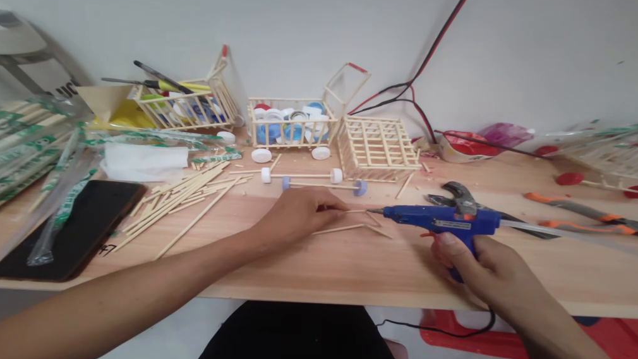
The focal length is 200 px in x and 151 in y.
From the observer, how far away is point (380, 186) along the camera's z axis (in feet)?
1.146

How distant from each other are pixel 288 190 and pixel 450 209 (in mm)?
174

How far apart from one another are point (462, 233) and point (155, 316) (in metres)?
0.303

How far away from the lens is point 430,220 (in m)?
0.219

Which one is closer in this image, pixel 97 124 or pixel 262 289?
pixel 262 289

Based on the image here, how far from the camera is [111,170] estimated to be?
26.6 centimetres

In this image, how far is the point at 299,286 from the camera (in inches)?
7.86

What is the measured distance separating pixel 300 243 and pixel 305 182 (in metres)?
0.135

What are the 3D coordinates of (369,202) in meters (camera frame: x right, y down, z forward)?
(0.078, 0.048, 0.321)

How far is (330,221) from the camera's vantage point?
252 millimetres

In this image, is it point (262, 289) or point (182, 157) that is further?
point (182, 157)

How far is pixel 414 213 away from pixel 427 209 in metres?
0.013

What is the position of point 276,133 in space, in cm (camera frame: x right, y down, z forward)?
(-6.9, -9.4, 32.4)

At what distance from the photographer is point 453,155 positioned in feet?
1.355

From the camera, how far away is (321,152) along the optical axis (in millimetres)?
362

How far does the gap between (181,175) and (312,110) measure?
0.817ft

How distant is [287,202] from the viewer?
0.214 meters

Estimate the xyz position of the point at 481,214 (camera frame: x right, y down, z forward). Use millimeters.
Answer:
(152, 45, 200)

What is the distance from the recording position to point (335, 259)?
0.772 feet

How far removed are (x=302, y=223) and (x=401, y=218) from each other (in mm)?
118
